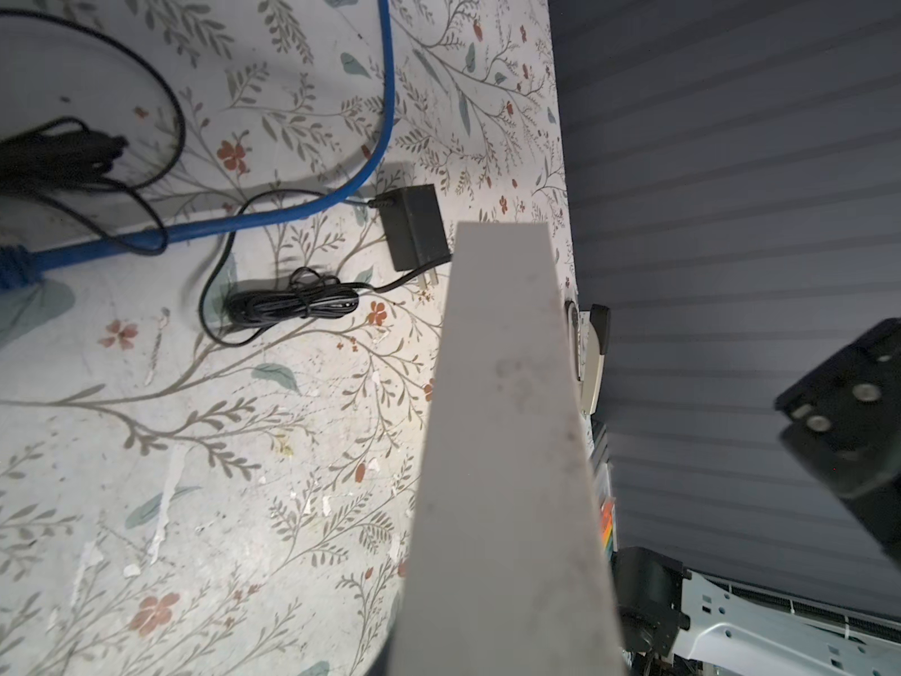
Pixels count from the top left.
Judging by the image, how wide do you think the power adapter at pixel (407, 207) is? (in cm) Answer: roughly 4.0 cm
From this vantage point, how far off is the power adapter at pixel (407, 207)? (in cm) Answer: roughly 24.5 cm
